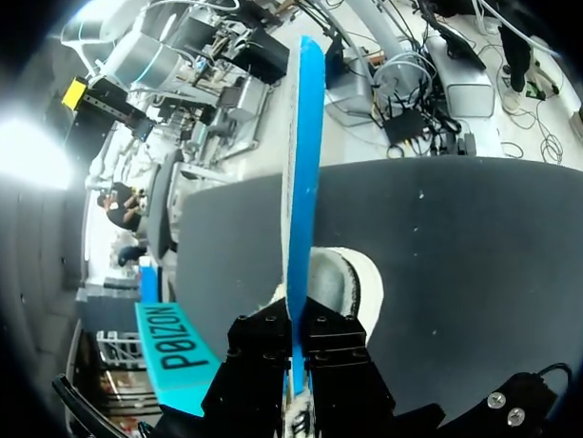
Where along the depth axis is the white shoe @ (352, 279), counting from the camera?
About 4.6 in
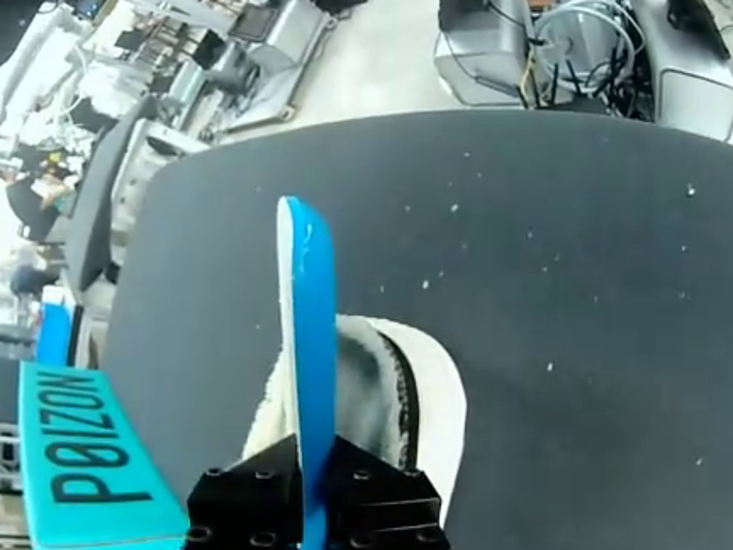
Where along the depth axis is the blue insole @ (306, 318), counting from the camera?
About 3.6 in
